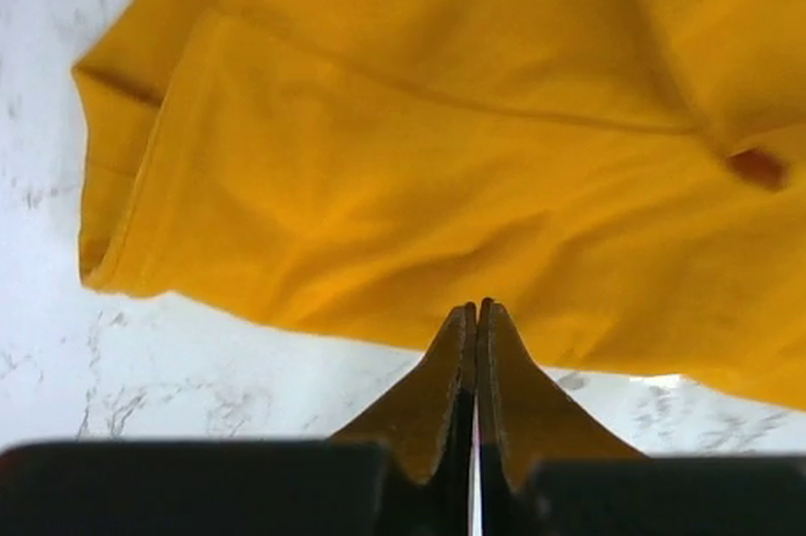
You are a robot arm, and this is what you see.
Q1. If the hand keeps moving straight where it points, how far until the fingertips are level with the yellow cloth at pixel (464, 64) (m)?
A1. 0.066 metres.

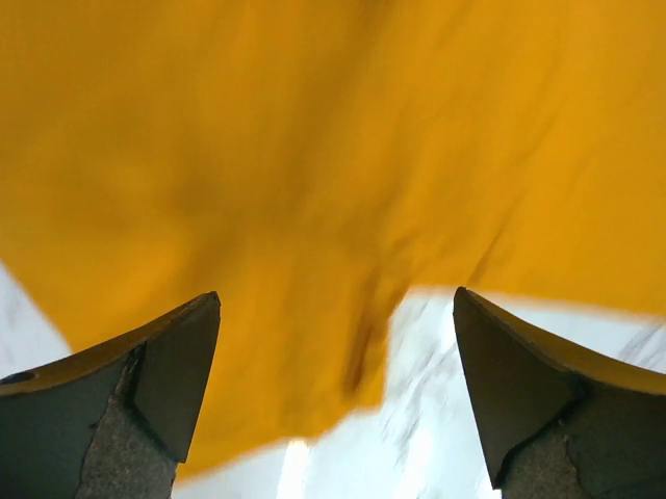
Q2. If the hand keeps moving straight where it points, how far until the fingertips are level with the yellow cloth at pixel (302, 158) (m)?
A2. 0.072 metres.

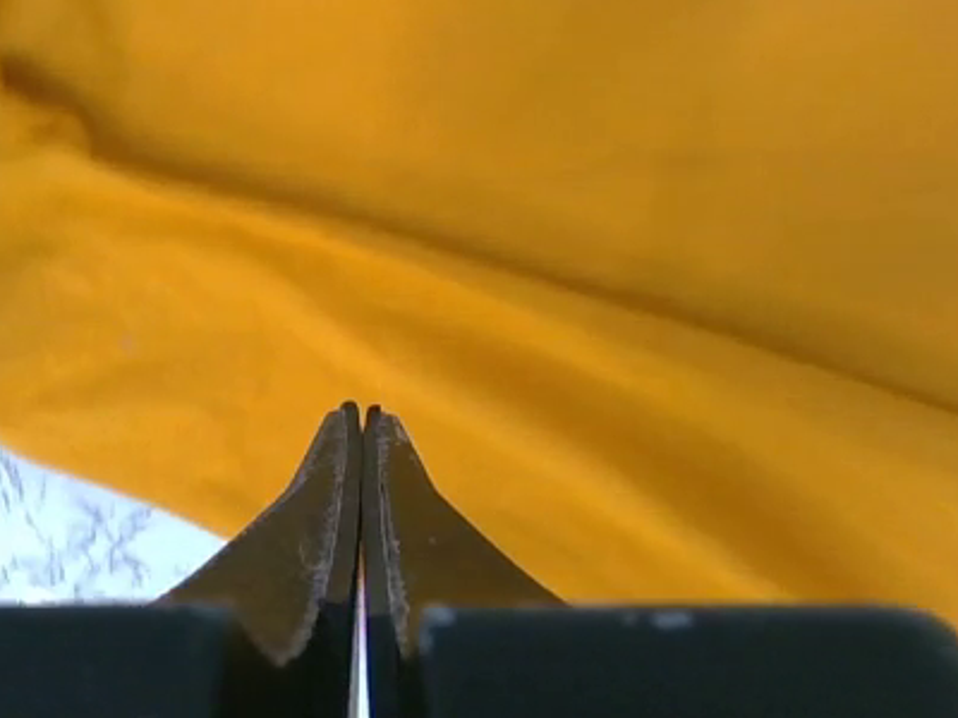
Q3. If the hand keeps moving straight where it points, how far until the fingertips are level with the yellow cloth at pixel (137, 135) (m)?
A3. 0.134 metres.

